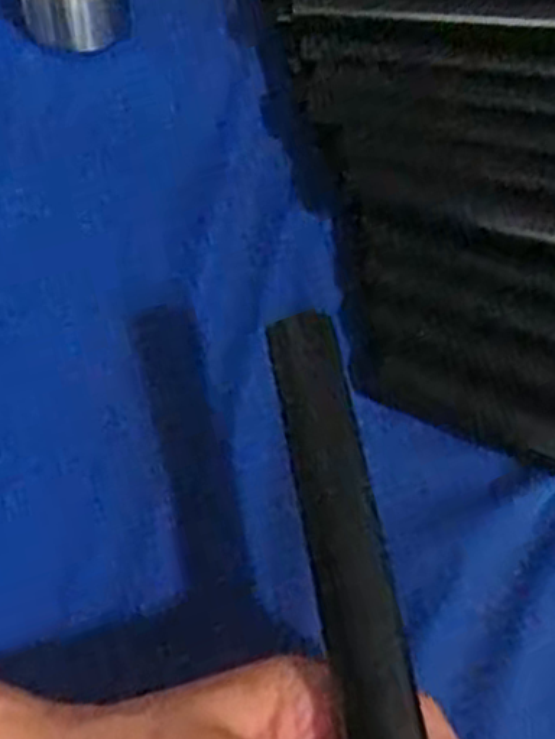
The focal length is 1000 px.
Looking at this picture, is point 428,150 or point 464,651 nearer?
point 464,651

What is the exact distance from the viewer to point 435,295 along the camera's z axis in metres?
0.468

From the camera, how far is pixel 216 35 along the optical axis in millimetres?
582

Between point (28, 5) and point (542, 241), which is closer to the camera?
point (542, 241)

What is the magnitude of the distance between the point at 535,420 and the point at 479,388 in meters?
0.029

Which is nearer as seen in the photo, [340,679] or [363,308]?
[340,679]

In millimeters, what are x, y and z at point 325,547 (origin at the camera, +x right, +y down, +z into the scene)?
(17, 59, 347)

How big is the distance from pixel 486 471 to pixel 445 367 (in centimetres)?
5.0

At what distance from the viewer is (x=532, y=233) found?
1.554ft

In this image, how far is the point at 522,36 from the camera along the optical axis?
52.9cm

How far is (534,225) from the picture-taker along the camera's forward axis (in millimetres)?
475

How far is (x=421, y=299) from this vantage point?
46.9cm

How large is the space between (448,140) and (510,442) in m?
0.159

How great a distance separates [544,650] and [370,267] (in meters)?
0.183

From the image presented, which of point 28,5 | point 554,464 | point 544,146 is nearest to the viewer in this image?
point 554,464

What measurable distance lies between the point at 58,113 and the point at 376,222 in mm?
217

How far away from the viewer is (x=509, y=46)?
1.730 ft

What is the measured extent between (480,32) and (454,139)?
0.254 feet

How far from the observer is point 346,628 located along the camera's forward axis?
13.31 inches

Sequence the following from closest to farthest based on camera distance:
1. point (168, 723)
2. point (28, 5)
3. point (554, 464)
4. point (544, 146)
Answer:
point (168, 723), point (554, 464), point (544, 146), point (28, 5)

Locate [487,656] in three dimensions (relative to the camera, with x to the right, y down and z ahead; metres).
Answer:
(0.082, 0.110, 0.400)

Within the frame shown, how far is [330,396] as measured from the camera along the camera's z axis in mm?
359

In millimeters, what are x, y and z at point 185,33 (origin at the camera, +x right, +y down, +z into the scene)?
(-55, -200, 586)
